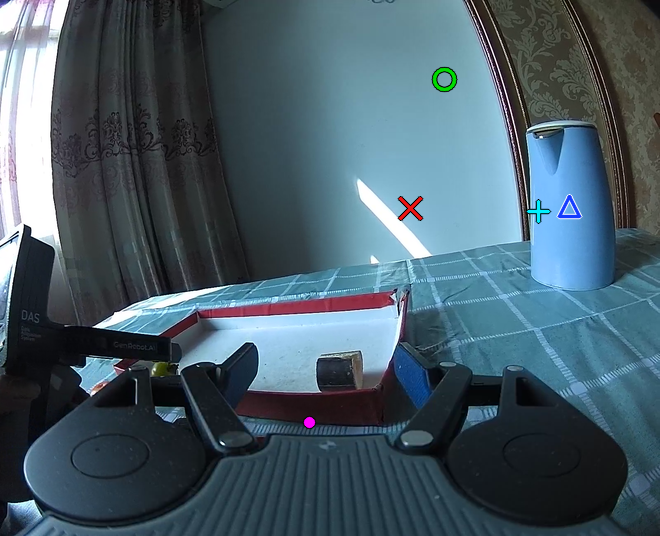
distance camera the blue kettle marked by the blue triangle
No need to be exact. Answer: 30 cm.
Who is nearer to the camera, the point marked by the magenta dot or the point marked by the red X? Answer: The point marked by the magenta dot.
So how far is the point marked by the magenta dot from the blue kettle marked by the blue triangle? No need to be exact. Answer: 40 cm.
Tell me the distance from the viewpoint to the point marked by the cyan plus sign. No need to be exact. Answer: 36 cm.
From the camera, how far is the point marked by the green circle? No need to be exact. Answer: 86 cm.
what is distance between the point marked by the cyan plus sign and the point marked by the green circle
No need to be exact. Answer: 77 cm.
